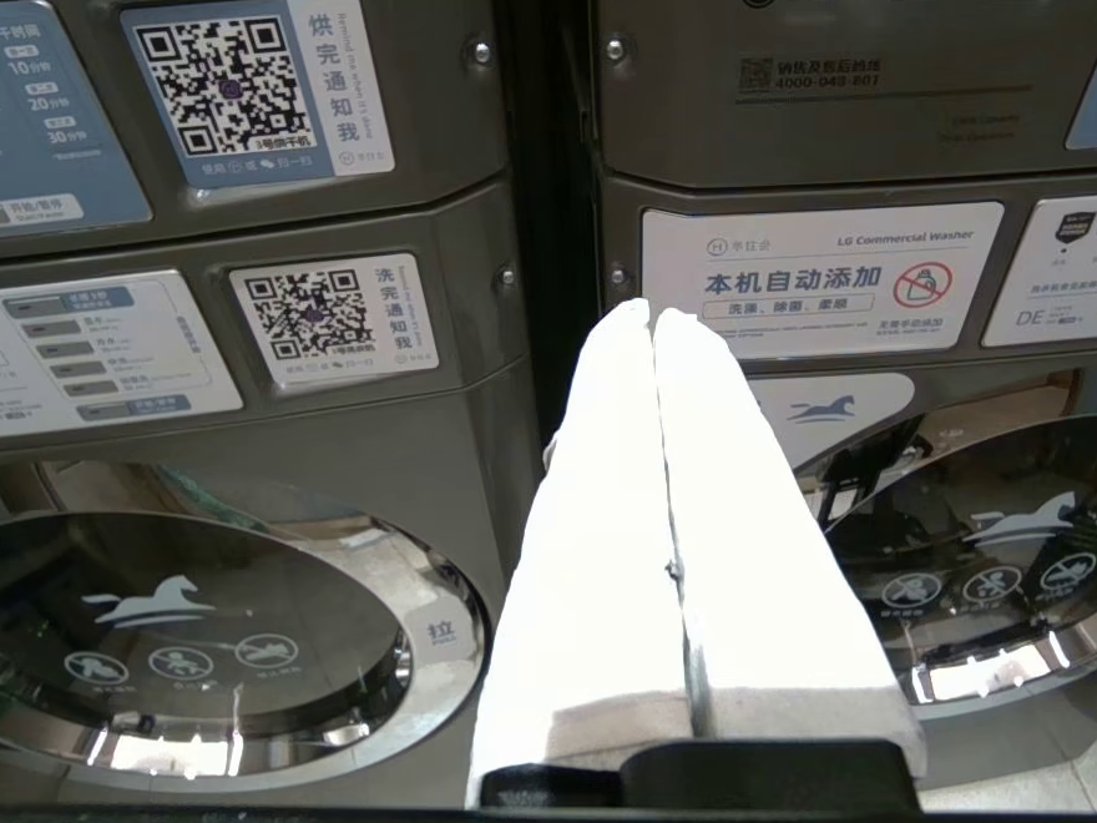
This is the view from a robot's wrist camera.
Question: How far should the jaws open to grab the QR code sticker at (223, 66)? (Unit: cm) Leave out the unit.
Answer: 6.1

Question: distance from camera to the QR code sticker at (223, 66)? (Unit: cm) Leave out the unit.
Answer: 35.1

